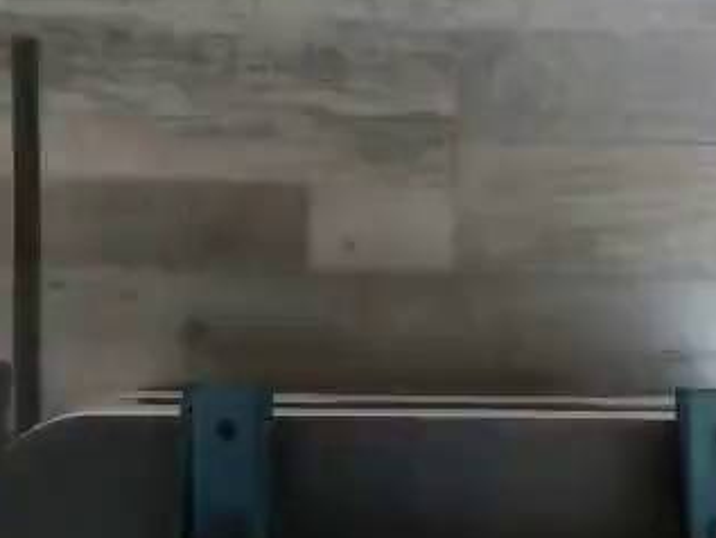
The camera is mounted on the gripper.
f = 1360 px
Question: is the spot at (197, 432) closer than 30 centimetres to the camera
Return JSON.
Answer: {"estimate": false}

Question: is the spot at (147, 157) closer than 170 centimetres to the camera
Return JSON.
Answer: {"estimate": true}

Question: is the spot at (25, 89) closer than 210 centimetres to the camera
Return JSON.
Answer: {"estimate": true}

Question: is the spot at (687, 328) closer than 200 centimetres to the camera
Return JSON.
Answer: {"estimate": true}

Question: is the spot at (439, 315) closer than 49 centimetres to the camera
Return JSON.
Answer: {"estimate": false}

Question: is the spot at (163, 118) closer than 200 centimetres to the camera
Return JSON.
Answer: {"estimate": true}

